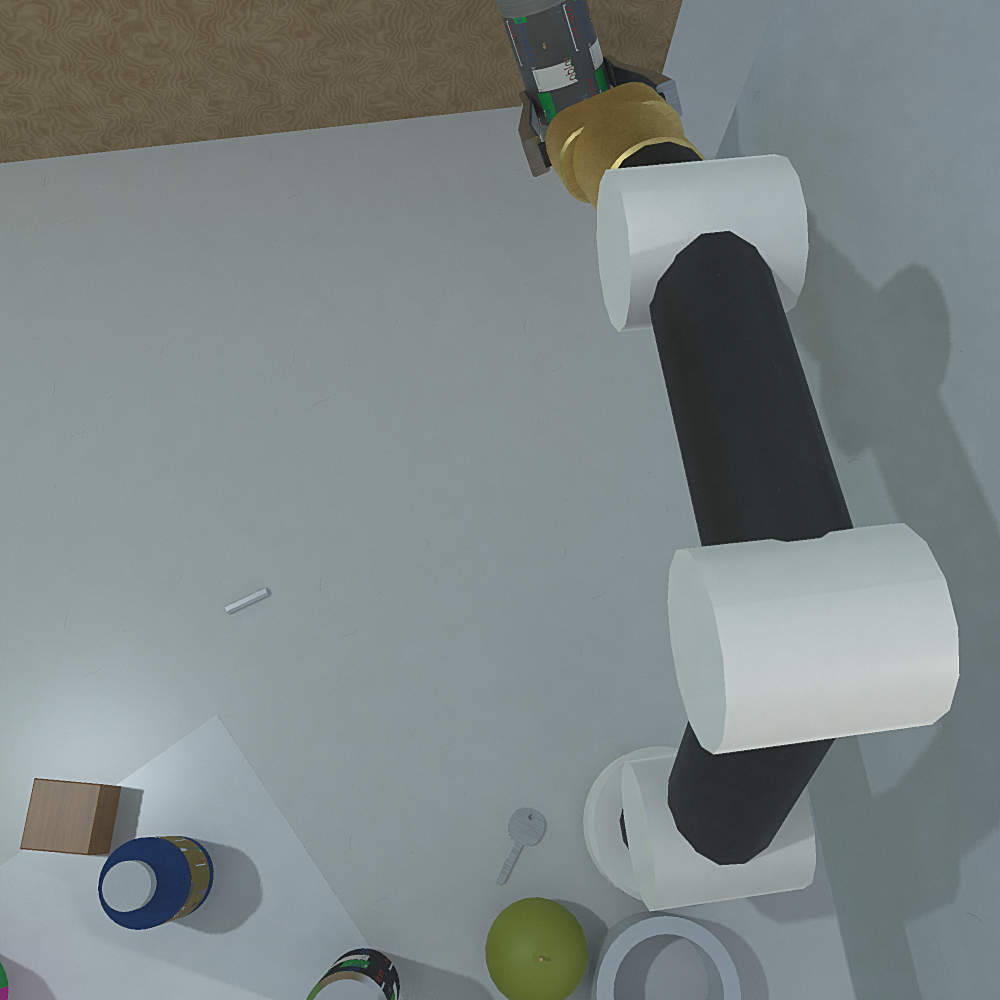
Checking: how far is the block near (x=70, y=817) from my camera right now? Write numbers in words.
seven hundred fifty millimetres
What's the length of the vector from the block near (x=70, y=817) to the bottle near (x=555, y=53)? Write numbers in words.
six hundred forty millimetres
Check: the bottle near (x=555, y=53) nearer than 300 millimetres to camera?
no
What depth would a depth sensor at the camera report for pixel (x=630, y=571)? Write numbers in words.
eight hundred sixty-seven millimetres
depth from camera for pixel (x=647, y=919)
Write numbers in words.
seven hundred forty-seven millimetres
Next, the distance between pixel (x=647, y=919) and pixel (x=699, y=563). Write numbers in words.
four hundred twenty-one millimetres
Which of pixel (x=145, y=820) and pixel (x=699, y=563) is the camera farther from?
pixel (x=145, y=820)
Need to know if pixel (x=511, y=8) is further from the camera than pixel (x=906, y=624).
yes
